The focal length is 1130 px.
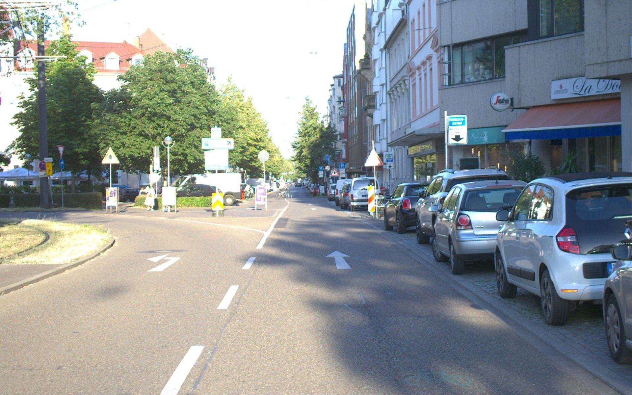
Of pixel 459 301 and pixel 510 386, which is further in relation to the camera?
pixel 459 301

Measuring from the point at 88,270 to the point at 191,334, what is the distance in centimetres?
1023

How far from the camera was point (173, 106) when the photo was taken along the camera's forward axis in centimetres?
6973

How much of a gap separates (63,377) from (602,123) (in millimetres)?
24882

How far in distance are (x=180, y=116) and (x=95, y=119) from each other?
10470 mm

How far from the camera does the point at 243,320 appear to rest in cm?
1277

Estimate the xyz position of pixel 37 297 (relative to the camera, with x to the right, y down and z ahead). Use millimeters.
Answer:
(-3872, 1449, 15800)

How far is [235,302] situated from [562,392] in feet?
22.3

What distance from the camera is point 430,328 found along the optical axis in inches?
473

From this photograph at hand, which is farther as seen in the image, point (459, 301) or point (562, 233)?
point (459, 301)

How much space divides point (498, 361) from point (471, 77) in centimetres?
4304

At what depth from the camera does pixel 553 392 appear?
27.6 feet

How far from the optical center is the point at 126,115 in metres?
70.6

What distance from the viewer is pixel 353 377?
9101mm

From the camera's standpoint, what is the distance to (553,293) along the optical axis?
475 inches

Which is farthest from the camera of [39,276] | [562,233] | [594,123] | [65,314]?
[594,123]

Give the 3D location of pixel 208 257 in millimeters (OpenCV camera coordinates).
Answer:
(-2212, 1344, 23749)

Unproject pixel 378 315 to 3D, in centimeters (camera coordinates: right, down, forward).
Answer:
(75, 142, 1321)

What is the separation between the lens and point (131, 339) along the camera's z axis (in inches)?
442

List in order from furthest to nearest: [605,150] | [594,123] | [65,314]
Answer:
[605,150] → [594,123] → [65,314]

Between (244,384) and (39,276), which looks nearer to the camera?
(244,384)

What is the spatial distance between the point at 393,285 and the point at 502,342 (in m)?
5.91

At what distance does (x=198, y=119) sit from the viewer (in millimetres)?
71335
